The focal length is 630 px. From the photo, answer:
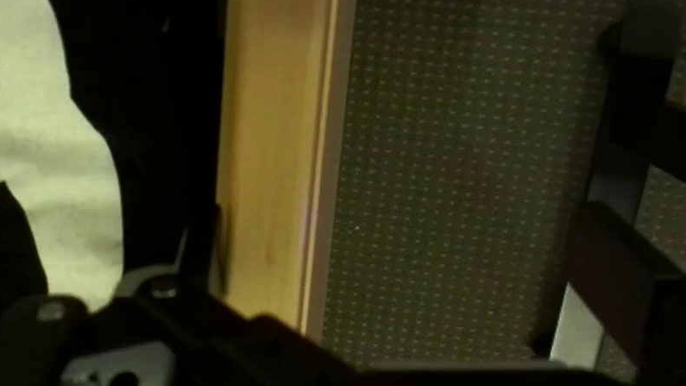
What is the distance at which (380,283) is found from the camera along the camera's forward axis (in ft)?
4.116

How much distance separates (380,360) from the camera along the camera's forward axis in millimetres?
1301

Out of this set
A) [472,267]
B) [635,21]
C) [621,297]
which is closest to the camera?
[621,297]

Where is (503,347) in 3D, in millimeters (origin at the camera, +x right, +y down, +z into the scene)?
(308, 299, 1284)

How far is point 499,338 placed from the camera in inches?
50.31

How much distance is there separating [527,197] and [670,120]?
328 millimetres

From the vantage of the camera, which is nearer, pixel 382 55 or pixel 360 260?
pixel 382 55

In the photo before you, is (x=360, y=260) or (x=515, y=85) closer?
(x=515, y=85)

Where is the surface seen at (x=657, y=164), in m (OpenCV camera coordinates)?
(0.425, -0.040, 0.910)

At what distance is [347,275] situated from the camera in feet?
4.106

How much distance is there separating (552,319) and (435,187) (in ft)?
1.114

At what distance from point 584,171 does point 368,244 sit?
409mm

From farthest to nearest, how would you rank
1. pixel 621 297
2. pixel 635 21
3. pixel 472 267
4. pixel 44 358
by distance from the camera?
pixel 472 267, pixel 635 21, pixel 621 297, pixel 44 358

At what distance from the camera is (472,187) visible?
1.192 meters

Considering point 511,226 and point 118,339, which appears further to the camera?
point 511,226

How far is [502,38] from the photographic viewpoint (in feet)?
3.647

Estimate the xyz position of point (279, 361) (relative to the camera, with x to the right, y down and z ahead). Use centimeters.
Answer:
(-0.9, 2.3, 8.9)

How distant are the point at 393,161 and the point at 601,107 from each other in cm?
36.8

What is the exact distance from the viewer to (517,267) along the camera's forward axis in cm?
123.2

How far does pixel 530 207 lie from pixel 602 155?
16.1 centimetres

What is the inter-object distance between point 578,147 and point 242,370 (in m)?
1.159

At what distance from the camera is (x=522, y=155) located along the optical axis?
1.171m

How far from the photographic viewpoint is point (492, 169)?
3.873 feet
